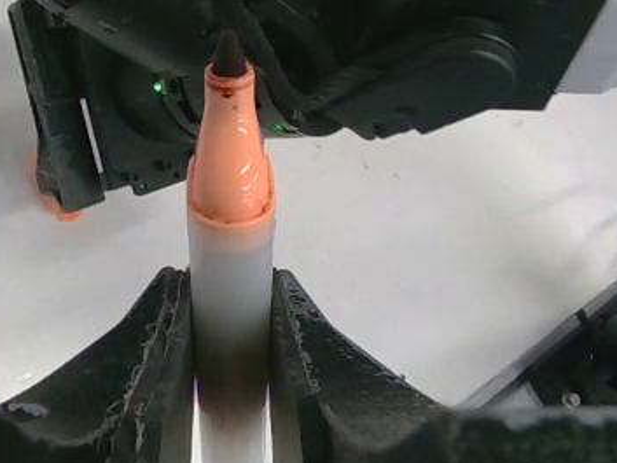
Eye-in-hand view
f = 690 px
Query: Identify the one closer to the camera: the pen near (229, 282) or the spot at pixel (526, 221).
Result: the pen near (229, 282)
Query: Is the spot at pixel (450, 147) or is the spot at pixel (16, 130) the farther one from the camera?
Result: the spot at pixel (450, 147)
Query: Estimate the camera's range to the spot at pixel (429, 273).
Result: about 21.2 inches
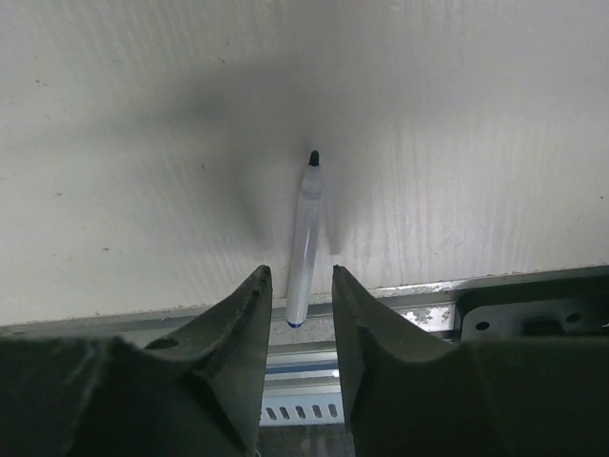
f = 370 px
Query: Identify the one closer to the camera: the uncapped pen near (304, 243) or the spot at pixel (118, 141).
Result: the spot at pixel (118, 141)
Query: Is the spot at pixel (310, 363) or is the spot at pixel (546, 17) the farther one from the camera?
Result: the spot at pixel (310, 363)
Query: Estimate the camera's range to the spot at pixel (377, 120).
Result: about 4.8 inches
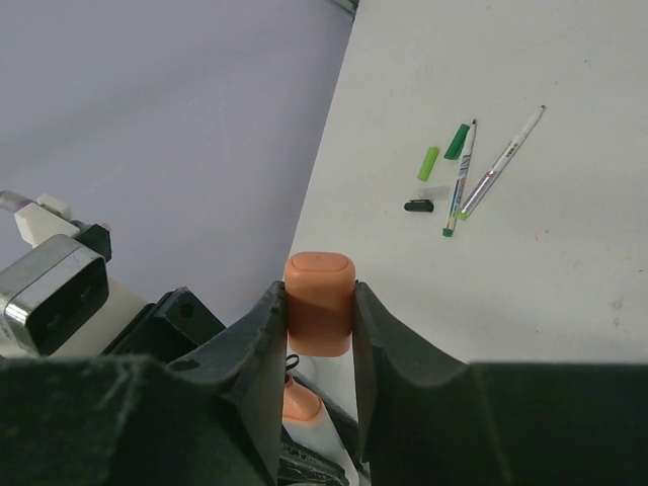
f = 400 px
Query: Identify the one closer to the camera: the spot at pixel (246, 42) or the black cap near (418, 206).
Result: the black cap near (418, 206)
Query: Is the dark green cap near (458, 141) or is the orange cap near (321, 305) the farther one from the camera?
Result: the dark green cap
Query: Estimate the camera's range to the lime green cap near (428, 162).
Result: about 18.8 inches
